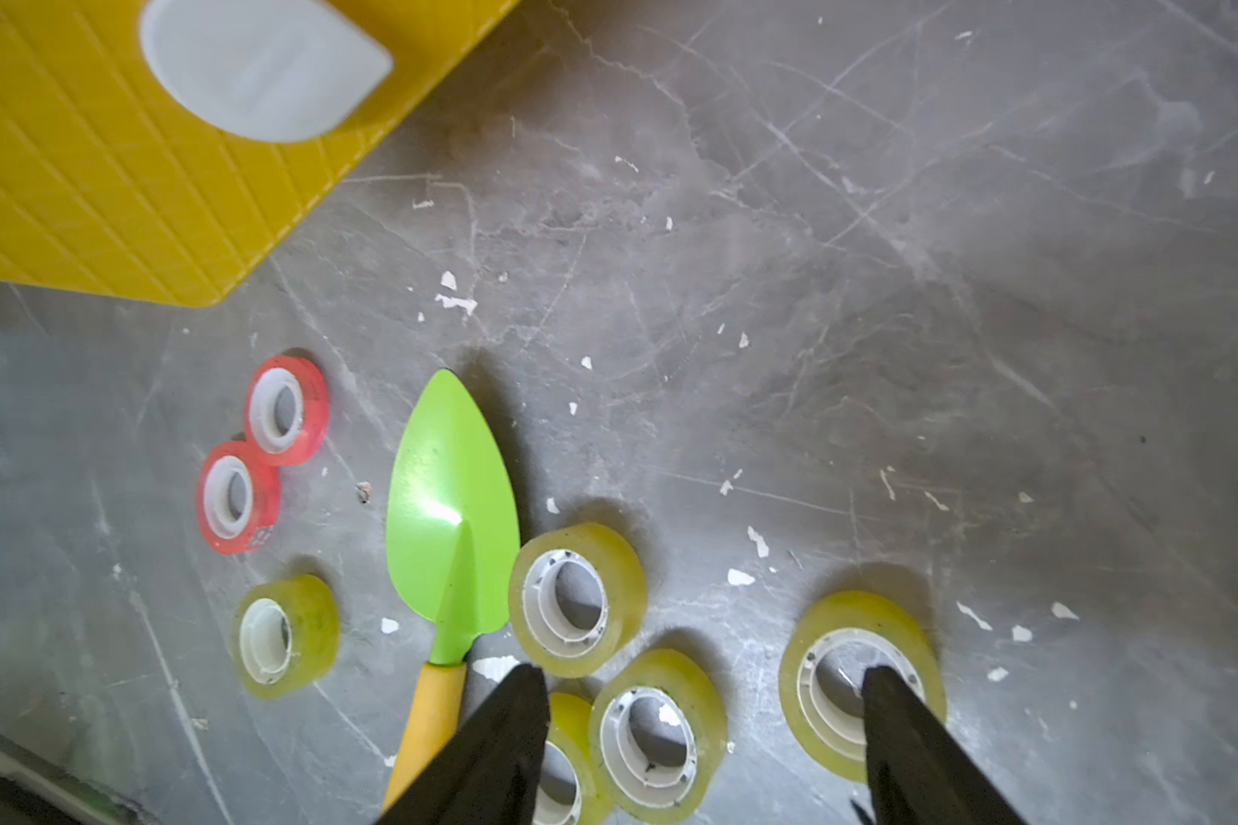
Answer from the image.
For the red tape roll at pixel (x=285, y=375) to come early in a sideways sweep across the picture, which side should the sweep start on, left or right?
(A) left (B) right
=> (A) left
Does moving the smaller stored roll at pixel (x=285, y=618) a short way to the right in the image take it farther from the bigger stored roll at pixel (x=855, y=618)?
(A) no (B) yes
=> (A) no
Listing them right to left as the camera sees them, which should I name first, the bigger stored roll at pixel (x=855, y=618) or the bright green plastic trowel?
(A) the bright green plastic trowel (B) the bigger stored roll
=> (B) the bigger stored roll
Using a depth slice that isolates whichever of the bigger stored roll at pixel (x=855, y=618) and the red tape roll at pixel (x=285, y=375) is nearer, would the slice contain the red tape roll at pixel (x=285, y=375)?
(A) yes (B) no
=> (B) no
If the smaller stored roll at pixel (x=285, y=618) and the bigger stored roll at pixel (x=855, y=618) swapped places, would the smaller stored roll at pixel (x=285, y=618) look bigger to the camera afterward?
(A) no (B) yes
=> (B) yes
